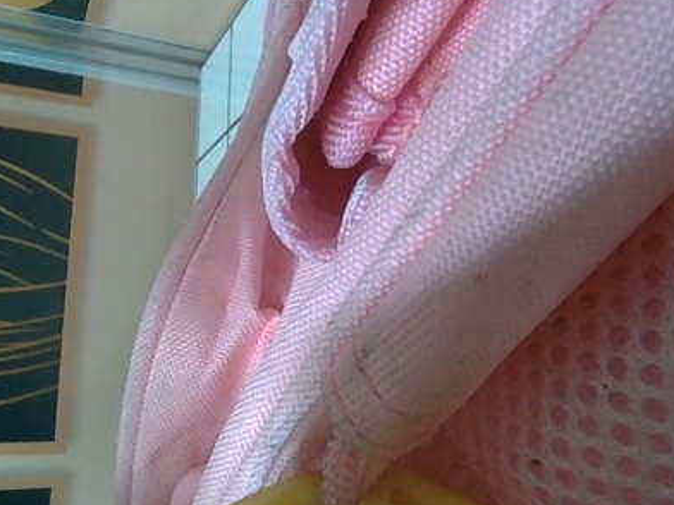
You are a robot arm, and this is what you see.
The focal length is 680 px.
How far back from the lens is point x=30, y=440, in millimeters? Close to 631mm.
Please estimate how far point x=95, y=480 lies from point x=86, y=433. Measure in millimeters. About 45mm, straight-line.
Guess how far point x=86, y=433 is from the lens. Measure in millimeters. It's 651mm away.
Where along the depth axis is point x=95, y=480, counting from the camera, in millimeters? 647mm from the camera.
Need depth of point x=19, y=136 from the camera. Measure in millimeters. Depth: 669mm.
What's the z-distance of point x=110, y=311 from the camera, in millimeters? Close to 678mm.
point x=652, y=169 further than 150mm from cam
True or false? false
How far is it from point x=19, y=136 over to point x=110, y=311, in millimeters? 197mm
